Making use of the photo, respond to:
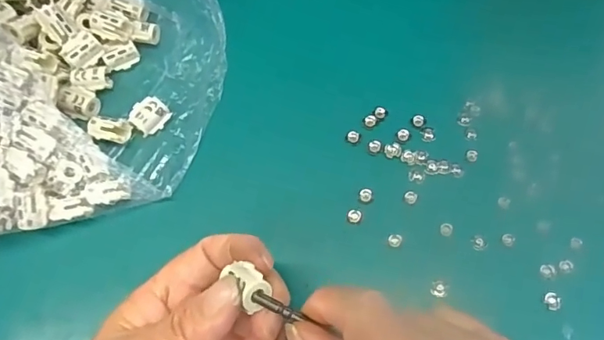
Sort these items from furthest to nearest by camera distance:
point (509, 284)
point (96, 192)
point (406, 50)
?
point (406, 50) → point (96, 192) → point (509, 284)

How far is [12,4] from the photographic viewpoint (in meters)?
0.339

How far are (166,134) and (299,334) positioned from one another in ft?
0.600

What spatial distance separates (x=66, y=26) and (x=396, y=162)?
22.5 cm

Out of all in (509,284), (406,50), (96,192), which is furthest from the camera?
(406,50)

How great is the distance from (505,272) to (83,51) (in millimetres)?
294

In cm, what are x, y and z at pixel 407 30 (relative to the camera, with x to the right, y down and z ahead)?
(7.5, -9.9, 34.1)

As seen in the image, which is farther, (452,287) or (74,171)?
(74,171)

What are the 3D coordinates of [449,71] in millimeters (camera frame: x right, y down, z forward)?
(103, -68, 330)

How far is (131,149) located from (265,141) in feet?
0.271

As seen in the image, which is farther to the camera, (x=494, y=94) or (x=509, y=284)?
(x=494, y=94)

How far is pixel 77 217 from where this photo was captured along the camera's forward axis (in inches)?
11.92

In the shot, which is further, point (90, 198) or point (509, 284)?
point (90, 198)

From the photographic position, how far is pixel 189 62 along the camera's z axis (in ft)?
1.146

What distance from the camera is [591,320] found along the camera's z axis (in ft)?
0.846

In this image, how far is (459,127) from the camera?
1.030 feet

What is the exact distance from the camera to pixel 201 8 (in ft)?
1.114

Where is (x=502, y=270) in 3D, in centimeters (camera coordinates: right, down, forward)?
(11.7, 5.9, 27.5)

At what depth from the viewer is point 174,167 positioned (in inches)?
12.48

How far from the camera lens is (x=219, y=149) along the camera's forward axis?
323 mm

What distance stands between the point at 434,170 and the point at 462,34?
106 mm

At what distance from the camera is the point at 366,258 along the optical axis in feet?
0.941

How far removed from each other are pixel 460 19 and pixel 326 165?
0.477ft
